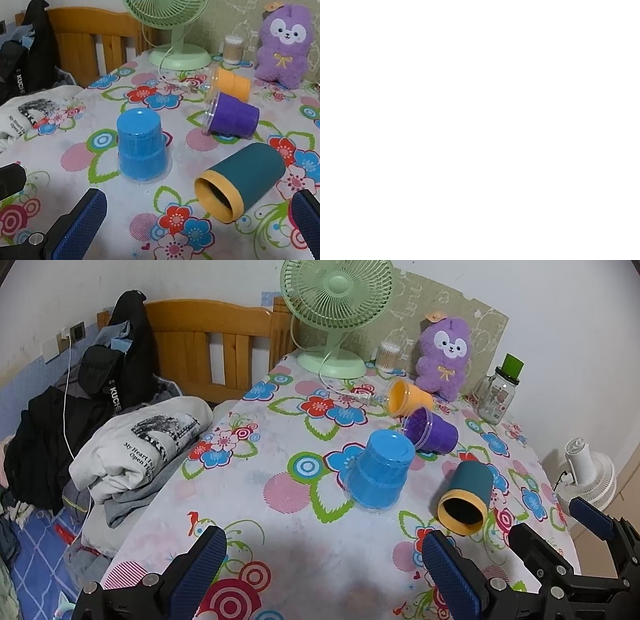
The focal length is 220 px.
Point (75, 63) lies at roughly 95 centimetres from the camera.
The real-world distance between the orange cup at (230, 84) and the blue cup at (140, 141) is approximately 22 centimetres.
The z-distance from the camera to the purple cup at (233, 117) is 31 centimetres.
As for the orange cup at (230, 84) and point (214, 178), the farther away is the orange cup at (230, 84).
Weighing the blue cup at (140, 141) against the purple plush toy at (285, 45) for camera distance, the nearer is the blue cup.
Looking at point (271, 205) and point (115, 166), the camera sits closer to point (271, 205).
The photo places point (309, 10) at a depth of 42 centimetres.
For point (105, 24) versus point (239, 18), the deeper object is point (105, 24).
